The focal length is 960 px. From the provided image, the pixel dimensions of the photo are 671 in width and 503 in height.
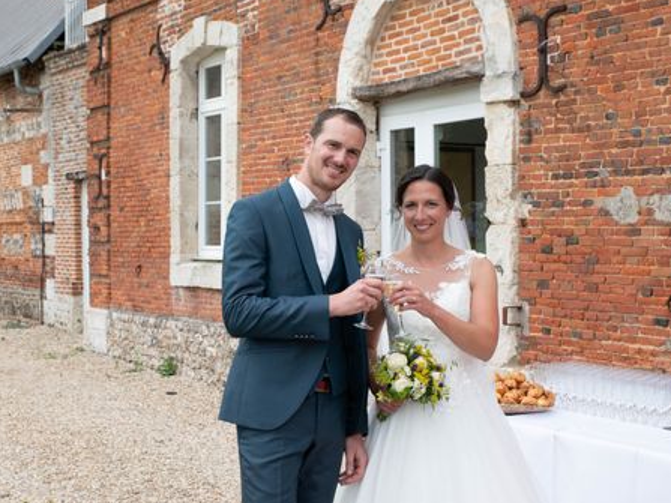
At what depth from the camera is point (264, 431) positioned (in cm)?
276

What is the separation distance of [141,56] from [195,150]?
141 centimetres

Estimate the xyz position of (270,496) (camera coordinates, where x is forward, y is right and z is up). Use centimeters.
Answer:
(276, -19, -71)

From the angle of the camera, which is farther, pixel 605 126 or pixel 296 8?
pixel 296 8

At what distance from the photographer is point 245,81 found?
913 centimetres

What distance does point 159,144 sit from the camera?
10428 mm

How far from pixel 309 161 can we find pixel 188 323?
724cm

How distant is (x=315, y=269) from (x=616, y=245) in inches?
134

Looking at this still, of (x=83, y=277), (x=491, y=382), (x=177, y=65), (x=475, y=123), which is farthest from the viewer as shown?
(x=83, y=277)

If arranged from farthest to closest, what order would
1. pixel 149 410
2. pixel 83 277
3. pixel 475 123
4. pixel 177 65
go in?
pixel 83 277, pixel 177 65, pixel 149 410, pixel 475 123

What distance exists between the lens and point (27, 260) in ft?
48.9

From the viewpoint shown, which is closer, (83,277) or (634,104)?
(634,104)

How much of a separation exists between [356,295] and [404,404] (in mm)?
804

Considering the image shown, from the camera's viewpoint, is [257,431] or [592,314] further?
[592,314]

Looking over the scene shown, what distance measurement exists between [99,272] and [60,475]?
5.54m

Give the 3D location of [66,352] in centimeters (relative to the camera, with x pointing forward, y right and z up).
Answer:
(1193, -338, -126)

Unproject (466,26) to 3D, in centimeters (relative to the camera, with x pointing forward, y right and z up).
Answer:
(686, 91, 158)

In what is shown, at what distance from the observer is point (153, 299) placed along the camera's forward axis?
10549mm

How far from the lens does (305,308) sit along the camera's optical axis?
268 cm

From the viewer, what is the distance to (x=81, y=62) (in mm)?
13187

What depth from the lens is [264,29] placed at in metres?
8.83

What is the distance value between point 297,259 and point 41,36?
41.0ft

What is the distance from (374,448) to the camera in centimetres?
329
